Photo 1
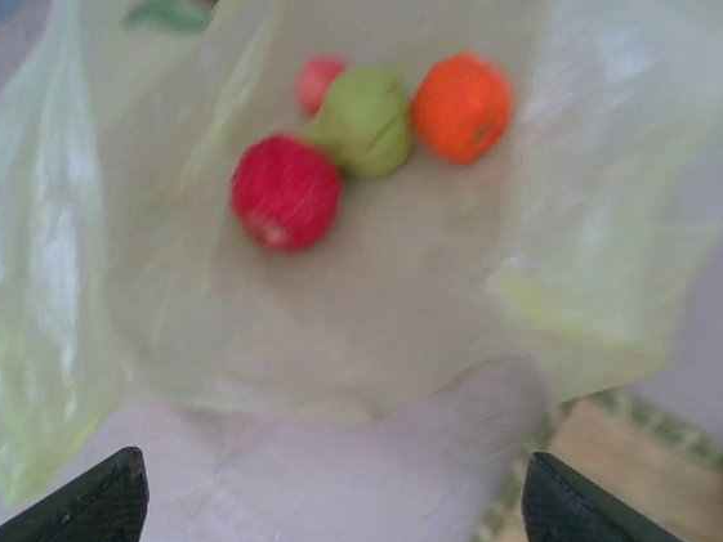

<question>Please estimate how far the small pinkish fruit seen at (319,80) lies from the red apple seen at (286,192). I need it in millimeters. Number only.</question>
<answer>108</answer>
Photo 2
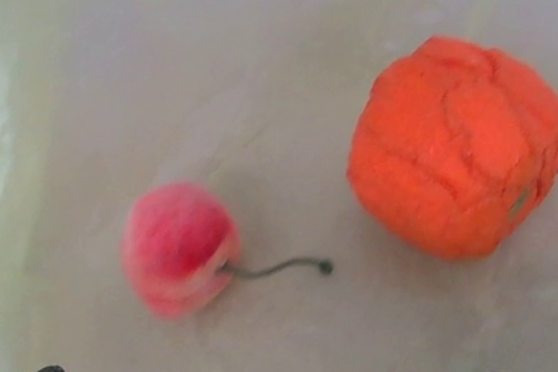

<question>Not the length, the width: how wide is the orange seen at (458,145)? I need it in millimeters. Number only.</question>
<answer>57</answer>
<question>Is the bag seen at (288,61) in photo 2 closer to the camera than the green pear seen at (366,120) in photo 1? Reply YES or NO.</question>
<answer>YES</answer>
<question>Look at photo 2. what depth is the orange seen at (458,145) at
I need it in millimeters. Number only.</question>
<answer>141</answer>
